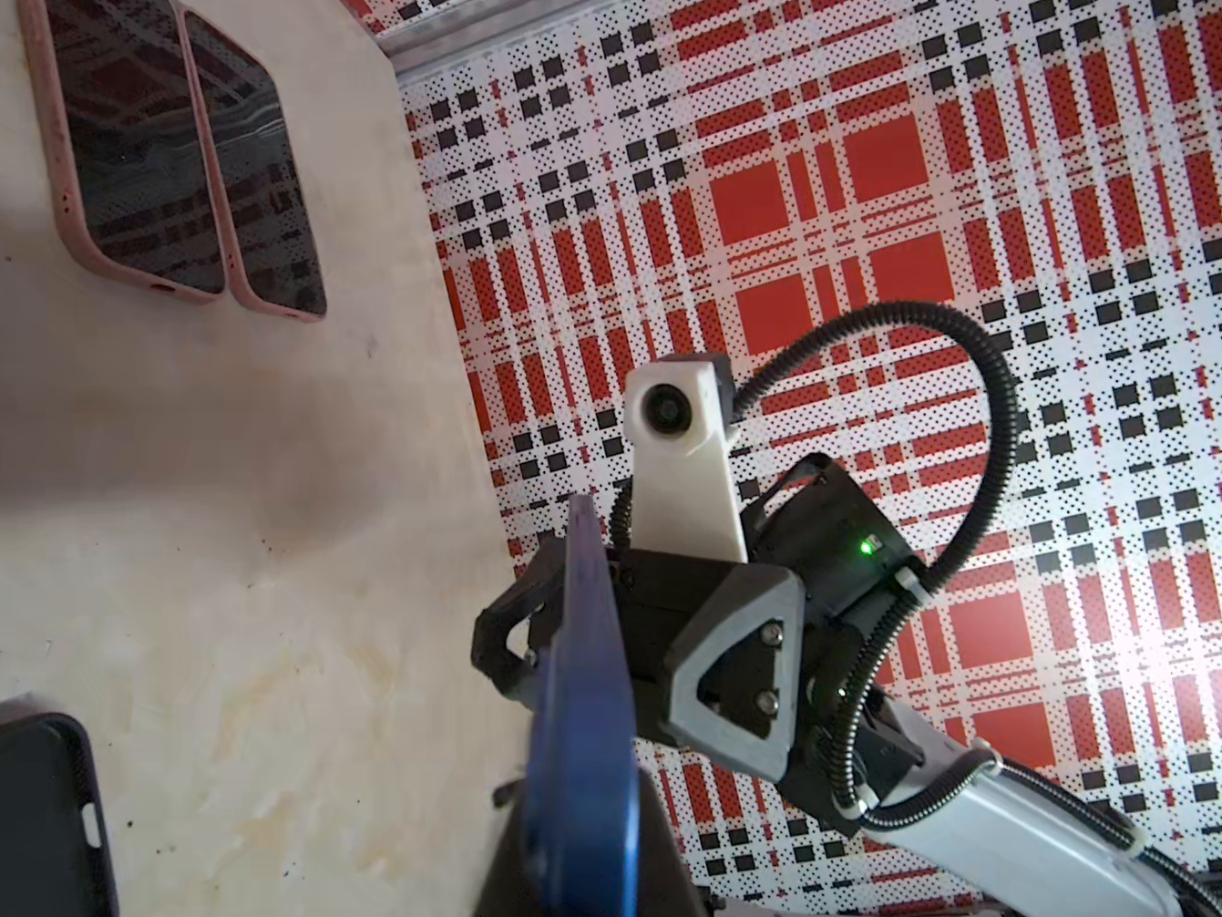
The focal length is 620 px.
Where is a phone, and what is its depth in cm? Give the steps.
Location: (252, 172)
Opposite edges: (222, 32), (283, 314)
Size in the image = √((283 − 222)² + (314 − 32)²) = 289 px
Physical size ≈ 14.9 cm
Distance = focal length × physical size / size in the image = 620 × 14.9 / 289 = 32.0 cm
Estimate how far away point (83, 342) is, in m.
0.229
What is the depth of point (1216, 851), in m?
0.627
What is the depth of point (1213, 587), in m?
0.612
